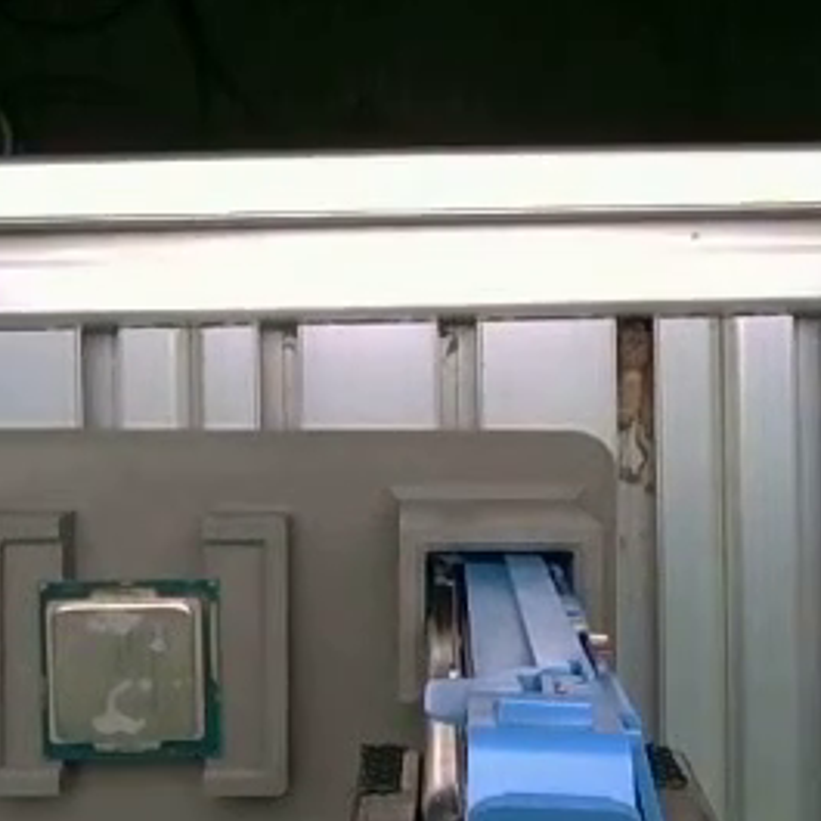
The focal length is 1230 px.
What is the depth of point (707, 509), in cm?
27.7
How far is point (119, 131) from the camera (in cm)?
111.4
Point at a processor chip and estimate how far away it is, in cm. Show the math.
Location: (128, 645)
Opposite edges: (128, 585), (132, 758)
Span in the image = √((132 − 128)² + (758 − 585)²) = 173 px
Real span ≈ 3.6 cm
Distance = focal length × real span / span in the image = 1230 × 3.6 / 173 = 25.6 cm
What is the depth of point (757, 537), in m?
0.277
